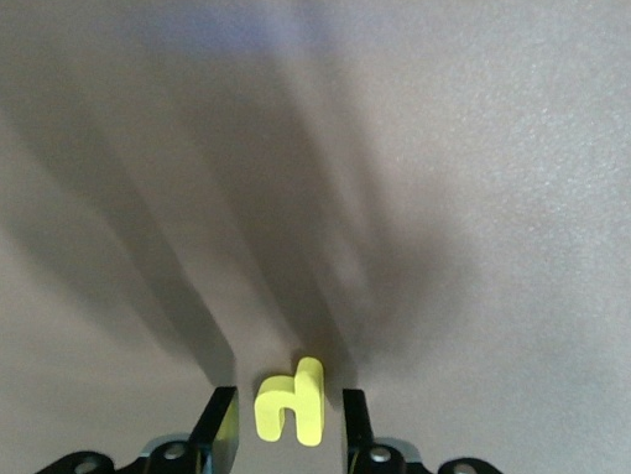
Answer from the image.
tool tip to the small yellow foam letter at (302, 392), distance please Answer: Approximately 2.1 cm.
